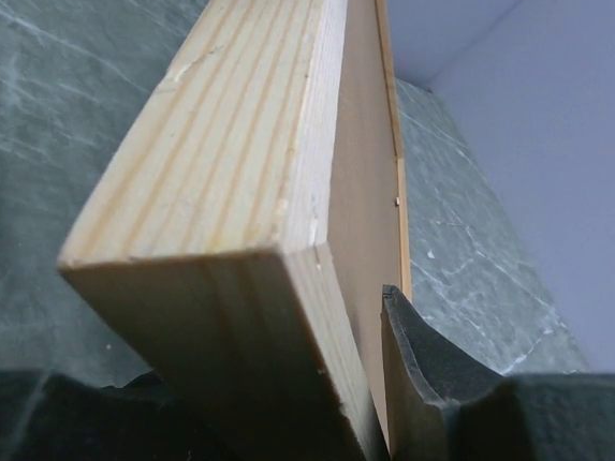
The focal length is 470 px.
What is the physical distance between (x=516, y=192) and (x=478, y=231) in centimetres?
14.7

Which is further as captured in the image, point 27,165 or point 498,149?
point 498,149

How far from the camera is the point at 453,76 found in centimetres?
81.5

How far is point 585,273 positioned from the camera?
24.96 inches

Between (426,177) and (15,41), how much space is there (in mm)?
457

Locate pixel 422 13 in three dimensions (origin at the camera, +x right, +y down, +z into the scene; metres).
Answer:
(0.172, -0.325, 0.684)

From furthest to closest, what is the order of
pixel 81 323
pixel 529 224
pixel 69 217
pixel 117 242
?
1. pixel 529 224
2. pixel 69 217
3. pixel 81 323
4. pixel 117 242

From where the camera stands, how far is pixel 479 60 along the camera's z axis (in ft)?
2.548

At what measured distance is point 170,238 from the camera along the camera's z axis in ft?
0.161

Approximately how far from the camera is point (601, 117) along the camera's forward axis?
624 millimetres

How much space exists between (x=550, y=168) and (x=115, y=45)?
1.971ft

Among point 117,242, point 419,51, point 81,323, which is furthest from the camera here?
point 419,51

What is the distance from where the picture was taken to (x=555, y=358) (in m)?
0.571

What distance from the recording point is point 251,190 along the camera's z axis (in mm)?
51

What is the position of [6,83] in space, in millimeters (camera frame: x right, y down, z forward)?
(-190, -94, 317)

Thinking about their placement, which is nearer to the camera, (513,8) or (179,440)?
(179,440)

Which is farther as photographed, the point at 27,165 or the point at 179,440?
the point at 27,165

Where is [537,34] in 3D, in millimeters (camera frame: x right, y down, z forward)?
(362, -309, 701)

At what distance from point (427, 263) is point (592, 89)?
0.392m

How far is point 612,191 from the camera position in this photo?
611mm

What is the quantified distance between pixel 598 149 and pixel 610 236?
0.126 meters

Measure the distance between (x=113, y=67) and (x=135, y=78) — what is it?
1.7 centimetres

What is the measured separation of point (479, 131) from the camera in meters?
0.771
